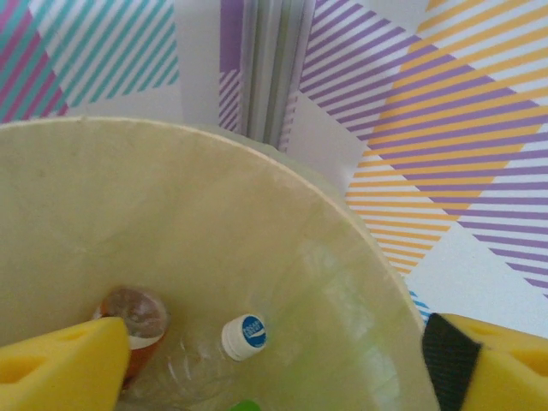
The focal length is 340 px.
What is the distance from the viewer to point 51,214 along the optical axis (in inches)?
7.84

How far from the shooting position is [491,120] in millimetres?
188

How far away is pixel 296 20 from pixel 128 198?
194 millimetres

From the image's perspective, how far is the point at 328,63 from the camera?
27.1cm

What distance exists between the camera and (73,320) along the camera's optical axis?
0.25 m

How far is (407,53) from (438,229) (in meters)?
0.12

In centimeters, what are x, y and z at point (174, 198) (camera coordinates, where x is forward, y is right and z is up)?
(20.7, -5.9, 0.5)

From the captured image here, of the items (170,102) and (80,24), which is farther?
(170,102)

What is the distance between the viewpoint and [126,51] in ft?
0.79

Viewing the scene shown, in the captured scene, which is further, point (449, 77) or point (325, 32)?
point (325, 32)

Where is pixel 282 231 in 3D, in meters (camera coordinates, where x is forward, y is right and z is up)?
(0.181, 0.007, -0.013)

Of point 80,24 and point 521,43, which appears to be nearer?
point 521,43

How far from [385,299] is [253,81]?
24.2 centimetres

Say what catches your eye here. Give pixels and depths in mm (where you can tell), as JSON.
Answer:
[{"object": "bin", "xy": [171, 223], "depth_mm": 223}, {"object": "plaid wall", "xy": [445, 128], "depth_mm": 212}, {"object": "clear white-capped bottle", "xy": [244, 336]}]

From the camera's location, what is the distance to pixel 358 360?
0.15m

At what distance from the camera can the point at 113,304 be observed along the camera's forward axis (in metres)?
0.24

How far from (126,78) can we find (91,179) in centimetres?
10.2

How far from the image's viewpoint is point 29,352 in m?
0.07
